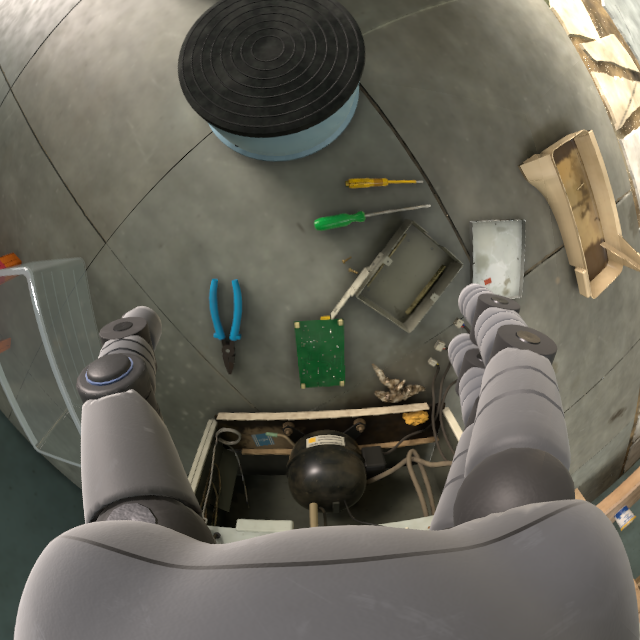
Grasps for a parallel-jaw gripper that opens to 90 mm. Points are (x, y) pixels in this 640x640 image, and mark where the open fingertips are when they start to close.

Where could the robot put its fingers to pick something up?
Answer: [[209, 326], [246, 330]]

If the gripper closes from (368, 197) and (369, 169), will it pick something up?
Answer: Yes

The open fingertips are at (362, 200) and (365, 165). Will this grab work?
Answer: Yes

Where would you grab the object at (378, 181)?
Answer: [[385, 172], [385, 193]]

